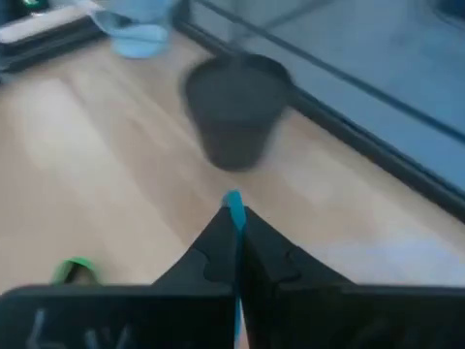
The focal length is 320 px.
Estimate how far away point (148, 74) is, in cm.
52.7
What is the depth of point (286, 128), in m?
0.426
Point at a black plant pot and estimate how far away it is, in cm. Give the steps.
Pixel: (236, 88)
Opposite edges: (205, 153), (254, 54)
Apparent size = sqrt((254 - 205)^2 + (153 - 54)^2) = 110 px
True size ≈ 13.0 cm
Distance from the camera = focal length * true size / apparent size = 320 * 13.0 / 110 = 37.8 cm
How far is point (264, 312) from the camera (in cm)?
6.8
